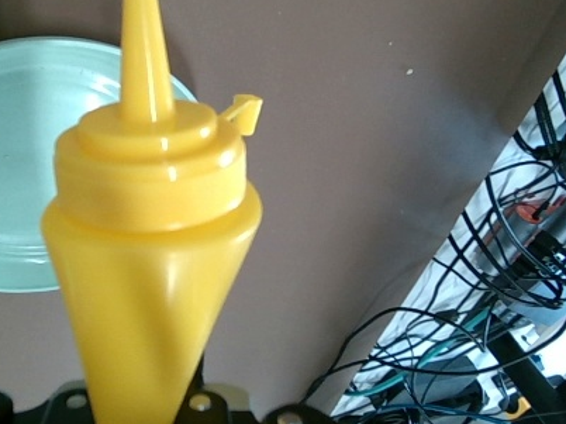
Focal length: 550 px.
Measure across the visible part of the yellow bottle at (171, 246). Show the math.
True span ~ 3.8 cm
Endpoints: (49, 205), (238, 269)
Span in pixels = sqrt((238 - 49)**2 + (269 - 205)**2) = 200 px
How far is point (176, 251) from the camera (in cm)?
9.5
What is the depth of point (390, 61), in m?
0.378
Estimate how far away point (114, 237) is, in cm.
9.4
